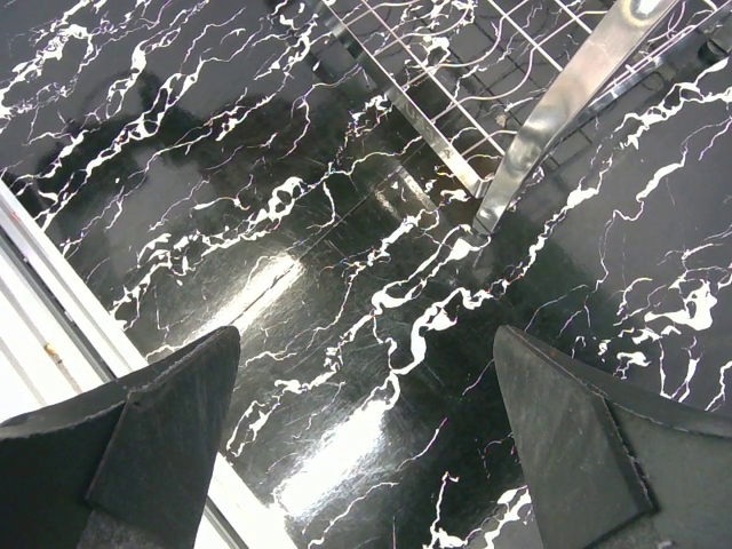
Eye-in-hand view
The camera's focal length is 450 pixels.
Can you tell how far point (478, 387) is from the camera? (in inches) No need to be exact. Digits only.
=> 14
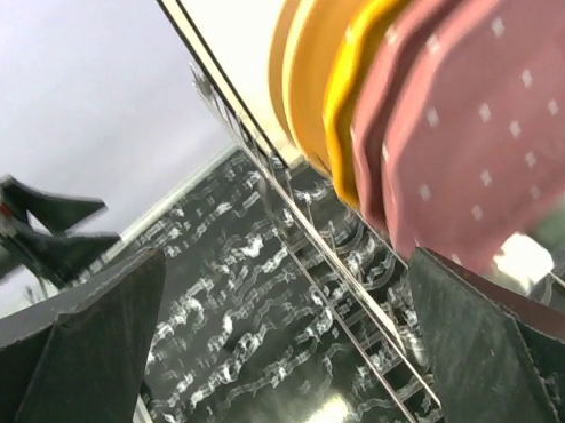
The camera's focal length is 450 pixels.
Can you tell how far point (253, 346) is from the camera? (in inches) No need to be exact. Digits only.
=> 27
